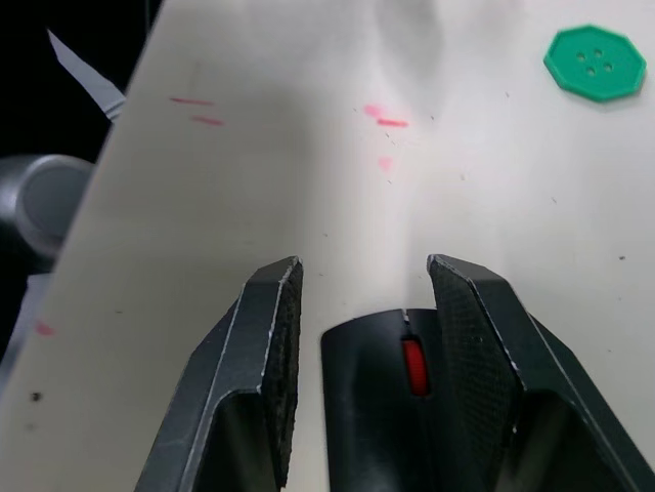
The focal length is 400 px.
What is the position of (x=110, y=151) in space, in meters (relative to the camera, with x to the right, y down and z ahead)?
(-0.106, -0.045, 0.193)

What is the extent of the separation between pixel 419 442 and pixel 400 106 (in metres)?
0.151

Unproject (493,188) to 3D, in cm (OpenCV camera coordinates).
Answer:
(7.5, -2.5, 18.0)

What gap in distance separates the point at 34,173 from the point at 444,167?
318 mm

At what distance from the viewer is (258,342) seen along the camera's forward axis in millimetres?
64

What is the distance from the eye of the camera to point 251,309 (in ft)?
0.229

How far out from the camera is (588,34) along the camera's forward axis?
19.9 centimetres

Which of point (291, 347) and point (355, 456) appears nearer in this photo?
point (291, 347)

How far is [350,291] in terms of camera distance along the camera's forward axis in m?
0.162

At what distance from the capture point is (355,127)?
0.636ft

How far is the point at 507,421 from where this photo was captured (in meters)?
0.061

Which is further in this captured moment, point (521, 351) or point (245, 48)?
point (245, 48)

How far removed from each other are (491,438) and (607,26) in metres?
0.245

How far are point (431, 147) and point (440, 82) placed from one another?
1.60 inches

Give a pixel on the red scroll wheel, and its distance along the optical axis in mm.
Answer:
(411,365), 122 mm

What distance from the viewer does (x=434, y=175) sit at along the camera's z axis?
0.183 metres

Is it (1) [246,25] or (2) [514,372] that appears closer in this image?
(2) [514,372]

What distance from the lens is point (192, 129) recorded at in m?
0.195
